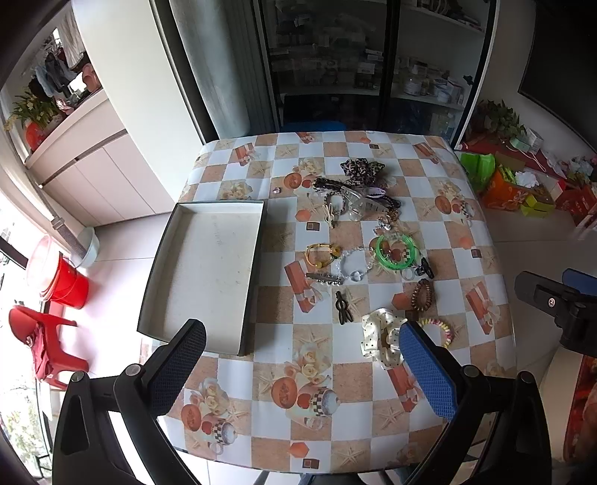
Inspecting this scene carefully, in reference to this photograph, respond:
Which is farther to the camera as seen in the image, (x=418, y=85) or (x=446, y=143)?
(x=418, y=85)

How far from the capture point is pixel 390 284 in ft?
1.258

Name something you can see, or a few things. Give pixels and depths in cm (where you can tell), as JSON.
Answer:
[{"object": "green bangle", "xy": [396, 250]}, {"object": "cream dotted scrunchie", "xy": [380, 337], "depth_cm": 30.0}, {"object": "brown coil tie", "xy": [422, 294]}, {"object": "empty grey tray", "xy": [209, 272], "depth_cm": 41.1}, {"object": "pastel bead bracelet", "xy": [440, 330]}, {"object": "leopard scrunchie", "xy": [360, 169], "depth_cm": 46.4}]

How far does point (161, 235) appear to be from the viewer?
1.167 metres

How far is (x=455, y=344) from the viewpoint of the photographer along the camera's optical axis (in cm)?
31.8

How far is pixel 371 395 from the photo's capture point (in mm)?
302

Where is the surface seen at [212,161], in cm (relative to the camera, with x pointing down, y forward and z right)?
(-25.9, 57.0, -24.8)

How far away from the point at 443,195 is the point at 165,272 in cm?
64.1

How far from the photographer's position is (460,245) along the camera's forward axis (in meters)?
0.398

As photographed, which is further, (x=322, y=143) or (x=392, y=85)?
(x=392, y=85)

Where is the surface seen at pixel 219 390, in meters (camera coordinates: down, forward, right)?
(0.226, 0.320, -0.136)

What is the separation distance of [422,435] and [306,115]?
119.6 cm

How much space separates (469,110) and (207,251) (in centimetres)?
125.6

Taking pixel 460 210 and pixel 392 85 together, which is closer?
pixel 460 210

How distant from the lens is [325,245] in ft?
1.376

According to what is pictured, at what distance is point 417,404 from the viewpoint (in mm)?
283

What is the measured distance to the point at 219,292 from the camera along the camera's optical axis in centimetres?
39.4

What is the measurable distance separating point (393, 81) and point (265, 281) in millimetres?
974
